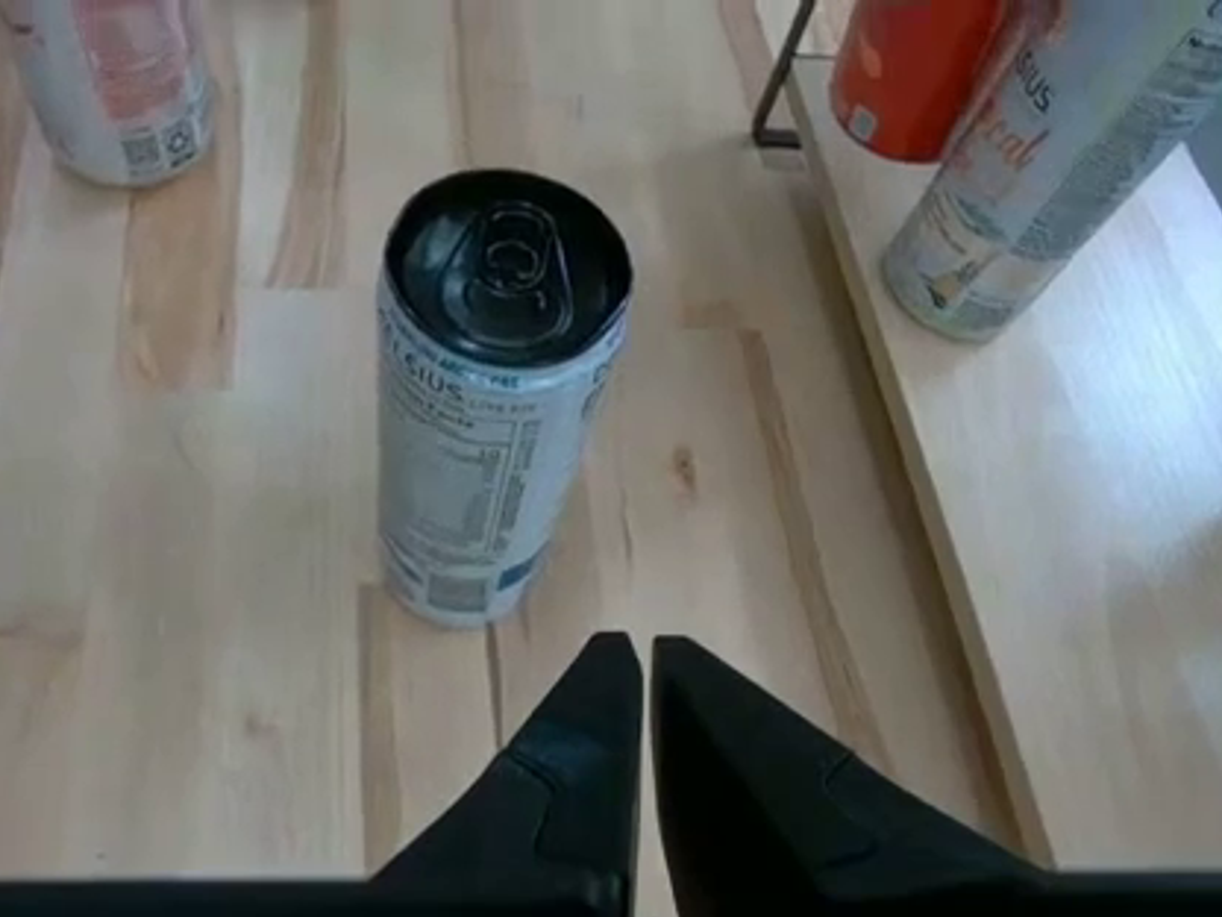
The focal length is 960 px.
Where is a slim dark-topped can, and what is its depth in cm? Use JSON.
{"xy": [503, 292], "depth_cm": 20.6}
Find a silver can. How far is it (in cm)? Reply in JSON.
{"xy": [113, 54], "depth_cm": 33.6}
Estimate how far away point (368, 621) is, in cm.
32.9
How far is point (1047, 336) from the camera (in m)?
0.382
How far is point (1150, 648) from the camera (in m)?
0.325
